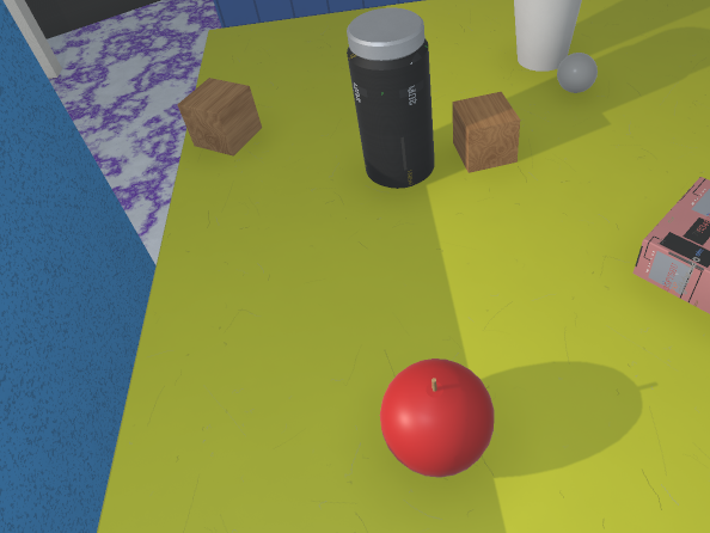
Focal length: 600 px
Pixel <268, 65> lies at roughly 28.3 inches from the camera.
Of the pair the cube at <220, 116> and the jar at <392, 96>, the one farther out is the cube.
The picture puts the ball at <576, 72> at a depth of 22.6 inches.
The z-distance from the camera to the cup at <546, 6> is 22.6 inches.
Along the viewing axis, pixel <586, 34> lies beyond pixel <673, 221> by 10.2 inches.
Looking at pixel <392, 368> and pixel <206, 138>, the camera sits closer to pixel <392, 368>.
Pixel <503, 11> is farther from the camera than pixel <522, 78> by 4.2 inches.
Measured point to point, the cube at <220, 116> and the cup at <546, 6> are 13.4 inches apart.
